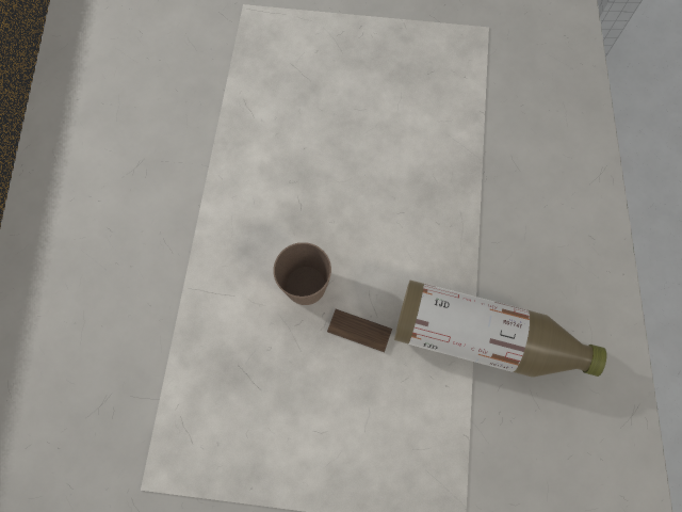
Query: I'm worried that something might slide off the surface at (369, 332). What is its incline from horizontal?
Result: 0 degrees.
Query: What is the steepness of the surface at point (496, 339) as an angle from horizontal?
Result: 23 degrees.
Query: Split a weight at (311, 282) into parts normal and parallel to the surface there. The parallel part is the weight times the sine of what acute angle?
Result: 0 degrees.
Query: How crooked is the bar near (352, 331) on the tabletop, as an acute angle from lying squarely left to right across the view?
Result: 20 degrees.
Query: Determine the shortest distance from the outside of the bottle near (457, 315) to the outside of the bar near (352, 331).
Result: 0.4 cm.
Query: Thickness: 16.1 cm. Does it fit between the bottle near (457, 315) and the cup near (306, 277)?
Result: No.
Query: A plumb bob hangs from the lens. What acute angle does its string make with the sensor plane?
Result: 71 degrees.
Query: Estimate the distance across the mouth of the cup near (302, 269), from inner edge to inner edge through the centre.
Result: 5.7 cm.
